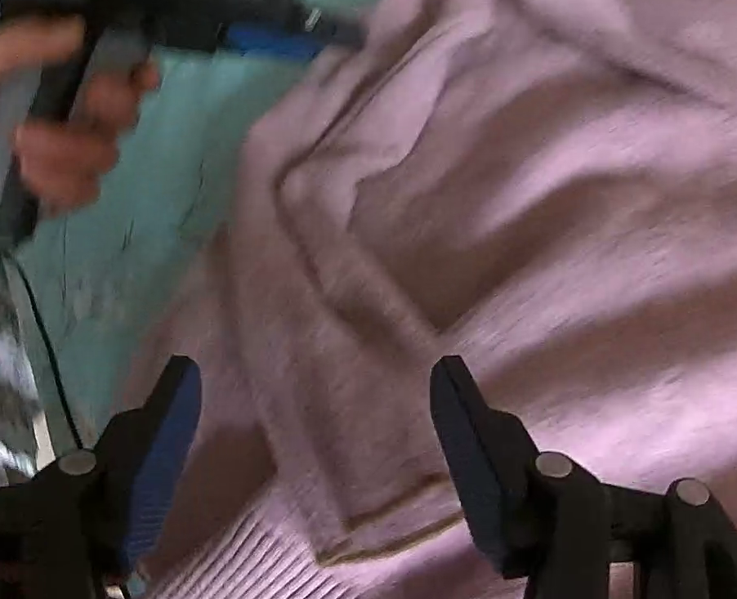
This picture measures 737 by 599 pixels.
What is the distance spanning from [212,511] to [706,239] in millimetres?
178

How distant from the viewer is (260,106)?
24.3 cm

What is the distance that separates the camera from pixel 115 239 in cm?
23.8

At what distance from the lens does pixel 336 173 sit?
0.191 metres

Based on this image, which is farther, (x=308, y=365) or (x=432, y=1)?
(x=432, y=1)

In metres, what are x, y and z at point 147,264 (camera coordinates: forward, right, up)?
(0.221, -0.103, 0.015)

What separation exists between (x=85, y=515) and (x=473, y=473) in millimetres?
66

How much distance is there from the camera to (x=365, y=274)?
0.553 ft

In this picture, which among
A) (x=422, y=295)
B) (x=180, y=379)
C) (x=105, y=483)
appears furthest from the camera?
(x=422, y=295)

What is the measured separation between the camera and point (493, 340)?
0.142m

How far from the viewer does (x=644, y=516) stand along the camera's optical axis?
0.072 meters

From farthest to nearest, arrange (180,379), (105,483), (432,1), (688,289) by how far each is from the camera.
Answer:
1. (432,1)
2. (688,289)
3. (180,379)
4. (105,483)

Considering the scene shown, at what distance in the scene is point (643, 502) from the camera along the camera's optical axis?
7.5 centimetres

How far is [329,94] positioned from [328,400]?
0.448 ft

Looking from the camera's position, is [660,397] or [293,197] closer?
[660,397]

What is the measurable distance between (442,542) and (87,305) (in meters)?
0.198

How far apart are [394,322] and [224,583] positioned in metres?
0.098

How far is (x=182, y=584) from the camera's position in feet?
0.447

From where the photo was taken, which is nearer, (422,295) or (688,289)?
(688,289)

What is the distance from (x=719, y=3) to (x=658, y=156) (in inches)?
3.84

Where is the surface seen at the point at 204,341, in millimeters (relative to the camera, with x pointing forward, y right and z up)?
(186, -62, -17)

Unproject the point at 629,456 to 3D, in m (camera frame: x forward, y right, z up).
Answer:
(0.118, 0.070, -0.043)
